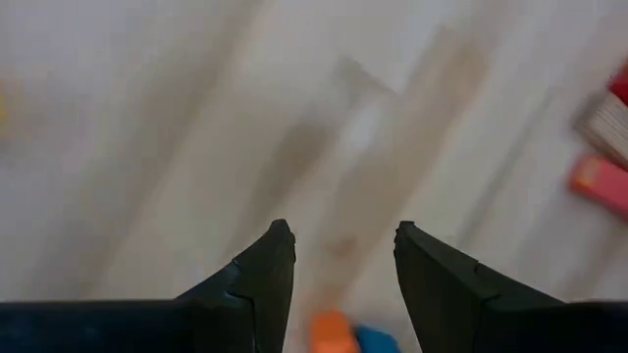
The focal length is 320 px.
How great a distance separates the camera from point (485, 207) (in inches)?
8.44

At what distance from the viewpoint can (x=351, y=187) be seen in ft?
0.654

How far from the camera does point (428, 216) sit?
21.0 cm

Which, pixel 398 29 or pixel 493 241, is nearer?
pixel 398 29

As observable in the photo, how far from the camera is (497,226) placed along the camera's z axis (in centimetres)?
21.8

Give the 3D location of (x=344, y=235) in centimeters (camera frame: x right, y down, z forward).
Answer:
(1.8, 3.6, 20.4)

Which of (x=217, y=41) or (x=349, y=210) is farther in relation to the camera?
(x=349, y=210)

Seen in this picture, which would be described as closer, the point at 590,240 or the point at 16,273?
the point at 16,273

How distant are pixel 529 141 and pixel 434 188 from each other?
72mm

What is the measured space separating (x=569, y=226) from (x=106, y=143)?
308 millimetres

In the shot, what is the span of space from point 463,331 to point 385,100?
151mm

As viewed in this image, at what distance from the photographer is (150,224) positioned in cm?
18.7

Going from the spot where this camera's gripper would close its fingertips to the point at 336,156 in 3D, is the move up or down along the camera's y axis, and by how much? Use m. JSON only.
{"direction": "up", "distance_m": 0.033}

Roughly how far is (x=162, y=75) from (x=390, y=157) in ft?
0.459

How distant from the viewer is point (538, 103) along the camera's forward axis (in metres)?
0.206

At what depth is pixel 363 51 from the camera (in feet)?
0.609

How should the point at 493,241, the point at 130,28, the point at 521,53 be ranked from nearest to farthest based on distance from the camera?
the point at 130,28 < the point at 521,53 < the point at 493,241

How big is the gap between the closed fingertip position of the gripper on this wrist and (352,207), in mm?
93

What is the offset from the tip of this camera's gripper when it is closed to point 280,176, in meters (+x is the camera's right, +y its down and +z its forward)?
(-0.032, -0.021, 0.082)

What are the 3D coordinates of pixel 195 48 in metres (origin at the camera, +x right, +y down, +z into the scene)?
(-0.066, -0.072, 0.173)

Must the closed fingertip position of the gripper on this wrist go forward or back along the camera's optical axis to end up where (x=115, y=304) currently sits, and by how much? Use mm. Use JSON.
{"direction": "back", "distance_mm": 74}

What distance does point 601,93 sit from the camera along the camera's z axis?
8.32 inches

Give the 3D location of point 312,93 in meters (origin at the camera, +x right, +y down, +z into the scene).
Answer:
(-0.002, -0.050, 0.186)

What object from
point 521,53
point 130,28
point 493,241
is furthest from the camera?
point 493,241

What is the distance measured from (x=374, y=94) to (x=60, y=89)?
0.173m

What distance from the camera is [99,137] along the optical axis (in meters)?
0.174

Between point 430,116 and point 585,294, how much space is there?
0.188 meters
